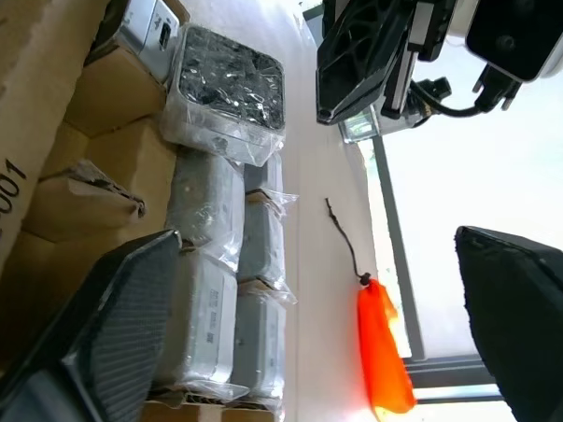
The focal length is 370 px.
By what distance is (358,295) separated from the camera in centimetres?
49.8

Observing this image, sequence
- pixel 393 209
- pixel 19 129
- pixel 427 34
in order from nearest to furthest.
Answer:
pixel 19 129
pixel 427 34
pixel 393 209

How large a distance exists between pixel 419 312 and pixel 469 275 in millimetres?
711

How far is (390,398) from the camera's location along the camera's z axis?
420 mm

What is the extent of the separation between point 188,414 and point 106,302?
0.083 meters

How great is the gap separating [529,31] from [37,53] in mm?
173

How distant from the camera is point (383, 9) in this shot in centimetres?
14.3

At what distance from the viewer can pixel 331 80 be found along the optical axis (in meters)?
0.142

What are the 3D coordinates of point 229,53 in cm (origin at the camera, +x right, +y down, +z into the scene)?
(-2.1, -6.5, 15.3)

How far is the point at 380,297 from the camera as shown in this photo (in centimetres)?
48.8

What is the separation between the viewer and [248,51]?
0.156m

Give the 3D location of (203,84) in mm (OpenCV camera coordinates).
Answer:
(-29, -48, 139)

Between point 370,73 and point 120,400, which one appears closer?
point 120,400

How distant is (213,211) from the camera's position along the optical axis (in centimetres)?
14.7

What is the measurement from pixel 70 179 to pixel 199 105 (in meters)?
0.058

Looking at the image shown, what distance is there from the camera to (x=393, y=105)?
0.627 ft

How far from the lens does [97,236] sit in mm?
112

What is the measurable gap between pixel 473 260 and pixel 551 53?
113mm

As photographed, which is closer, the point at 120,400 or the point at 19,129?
the point at 120,400

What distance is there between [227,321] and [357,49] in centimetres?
11.4

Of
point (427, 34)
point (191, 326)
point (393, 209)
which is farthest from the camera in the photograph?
point (393, 209)

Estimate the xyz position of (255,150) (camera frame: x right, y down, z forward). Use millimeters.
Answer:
(-11, -26, 156)

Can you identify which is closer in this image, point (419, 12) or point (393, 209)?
point (419, 12)
